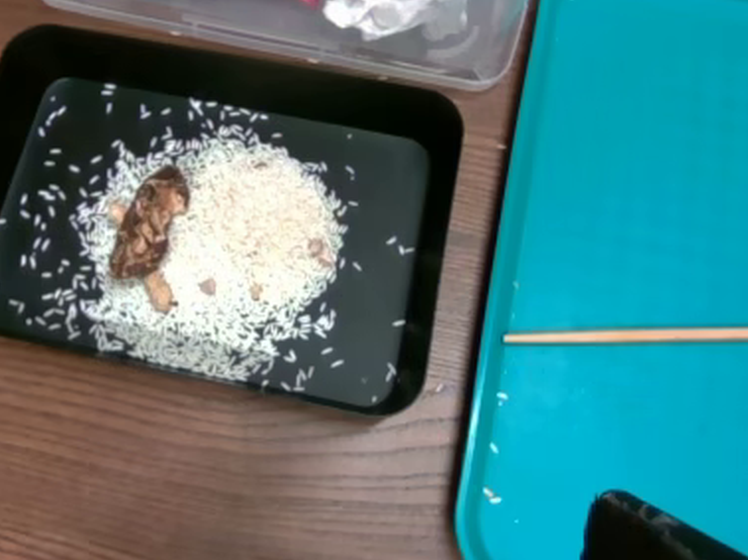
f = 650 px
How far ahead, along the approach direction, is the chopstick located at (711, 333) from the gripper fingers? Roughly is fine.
24 centimetres.

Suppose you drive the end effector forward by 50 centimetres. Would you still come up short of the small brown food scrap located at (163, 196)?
Nope.

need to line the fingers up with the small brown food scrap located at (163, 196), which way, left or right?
Left.

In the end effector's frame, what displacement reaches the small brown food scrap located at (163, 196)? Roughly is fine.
Left by 7 centimetres, down by 4 centimetres, forward by 28 centimetres.

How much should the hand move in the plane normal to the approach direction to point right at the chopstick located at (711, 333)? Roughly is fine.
Right by 24 centimetres, down by 10 centimetres.

